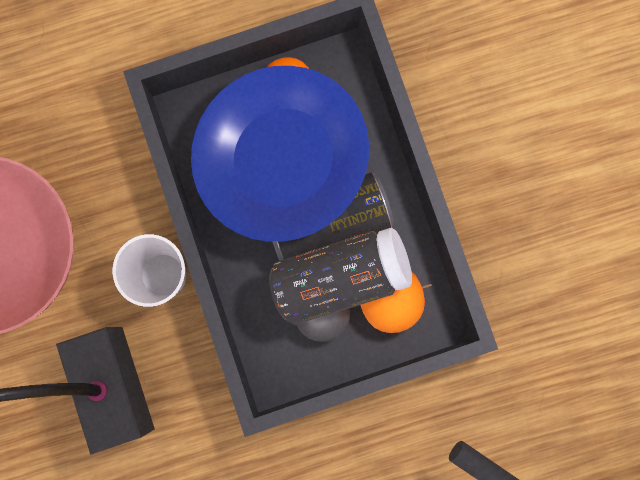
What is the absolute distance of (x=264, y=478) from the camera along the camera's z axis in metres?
1.05

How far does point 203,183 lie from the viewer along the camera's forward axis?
100.5 centimetres

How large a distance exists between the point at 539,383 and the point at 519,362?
30mm

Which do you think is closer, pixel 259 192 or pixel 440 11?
pixel 259 192

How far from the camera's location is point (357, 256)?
0.94m

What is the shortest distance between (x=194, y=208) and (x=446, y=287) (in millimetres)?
278

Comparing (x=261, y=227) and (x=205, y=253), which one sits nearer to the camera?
(x=261, y=227)

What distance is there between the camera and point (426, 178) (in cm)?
100.2

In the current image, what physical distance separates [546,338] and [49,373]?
1.707ft

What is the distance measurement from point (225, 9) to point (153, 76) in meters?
0.13

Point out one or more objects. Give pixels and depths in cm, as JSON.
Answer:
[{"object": "plate", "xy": [280, 153], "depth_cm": 101.4}]

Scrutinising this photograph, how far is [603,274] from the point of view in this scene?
1069 mm

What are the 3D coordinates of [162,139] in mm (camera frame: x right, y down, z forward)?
(-159, -101, 1026)

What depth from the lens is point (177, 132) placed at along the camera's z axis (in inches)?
42.50

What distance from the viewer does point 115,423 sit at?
97.1 cm

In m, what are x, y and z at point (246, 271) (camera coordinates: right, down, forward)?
(-0.077, 0.033, 1.066)

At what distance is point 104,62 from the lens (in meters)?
1.09
